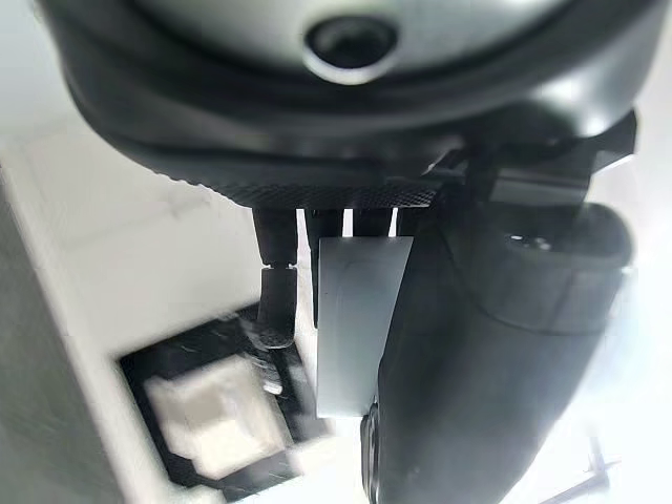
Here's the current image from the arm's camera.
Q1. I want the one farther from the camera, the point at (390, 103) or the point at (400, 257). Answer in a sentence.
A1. Depth comparison of the point at (390, 103) and the point at (400, 257): the farther is the point at (400, 257).

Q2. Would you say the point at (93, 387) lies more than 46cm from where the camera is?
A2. Yes

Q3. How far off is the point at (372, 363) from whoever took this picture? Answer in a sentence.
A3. Judging by eye, the point at (372, 363) is 10.8cm from the camera.

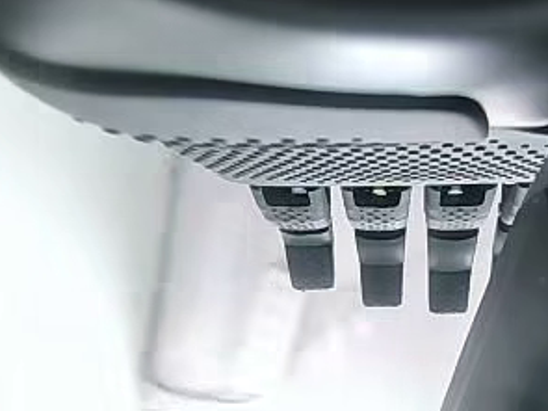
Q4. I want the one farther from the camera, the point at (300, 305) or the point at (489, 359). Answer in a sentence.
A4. Depth comparison of the point at (300, 305) and the point at (489, 359): the farther is the point at (300, 305).

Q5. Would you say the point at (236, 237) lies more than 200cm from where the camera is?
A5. No

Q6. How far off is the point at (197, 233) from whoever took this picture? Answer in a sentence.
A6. Judging by eye, the point at (197, 233) is 86.6cm from the camera.

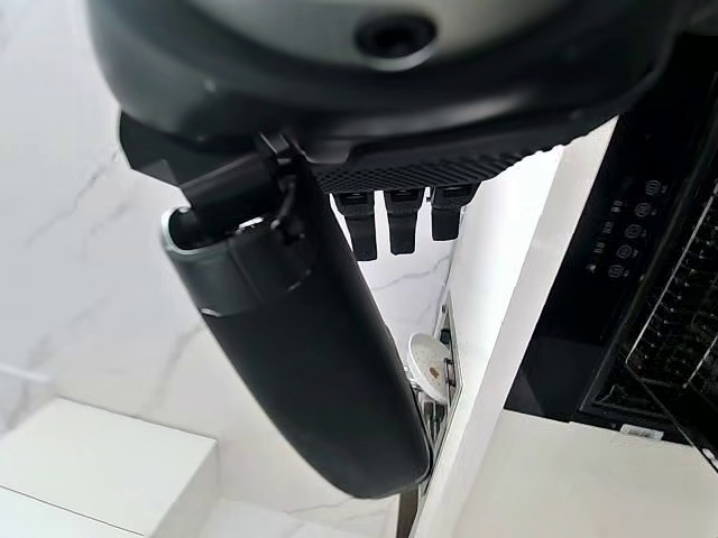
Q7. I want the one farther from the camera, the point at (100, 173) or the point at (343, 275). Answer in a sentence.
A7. Depth comparison of the point at (100, 173) and the point at (343, 275): the farther is the point at (100, 173).

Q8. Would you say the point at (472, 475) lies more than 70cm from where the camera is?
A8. No

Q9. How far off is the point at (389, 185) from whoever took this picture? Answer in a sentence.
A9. Judging by eye, the point at (389, 185) is 9.6cm from the camera.

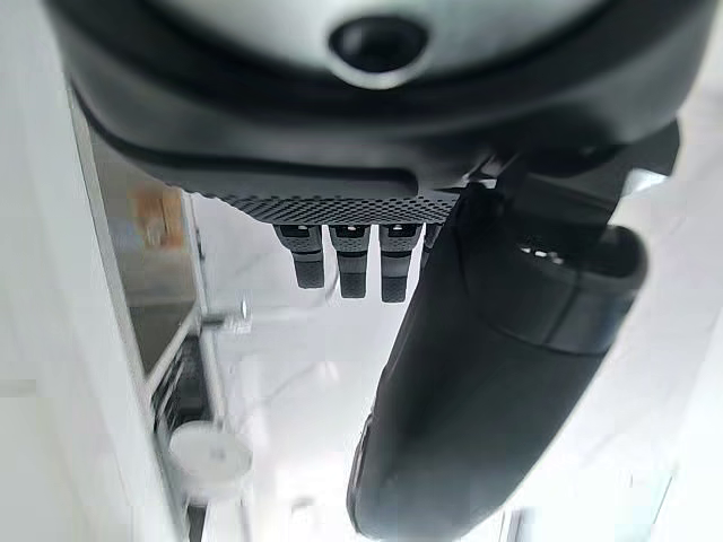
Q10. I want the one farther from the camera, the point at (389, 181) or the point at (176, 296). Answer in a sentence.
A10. Depth comparison of the point at (389, 181) and the point at (176, 296): the farther is the point at (176, 296).

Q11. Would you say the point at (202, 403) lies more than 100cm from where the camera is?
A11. No

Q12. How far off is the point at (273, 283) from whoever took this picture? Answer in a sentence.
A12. Judging by eye, the point at (273, 283) is 84.8cm from the camera.

